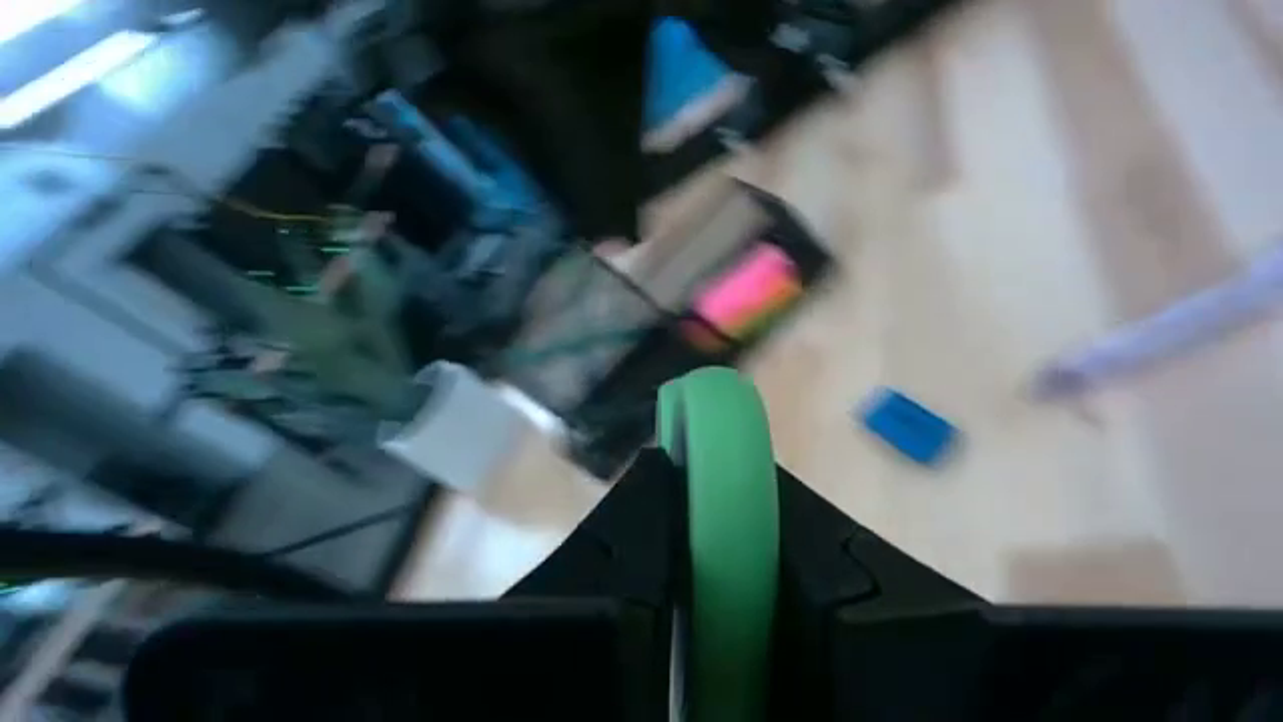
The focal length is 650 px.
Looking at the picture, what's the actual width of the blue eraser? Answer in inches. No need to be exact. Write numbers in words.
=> one inch
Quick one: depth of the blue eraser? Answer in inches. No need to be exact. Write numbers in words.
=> eleven inches
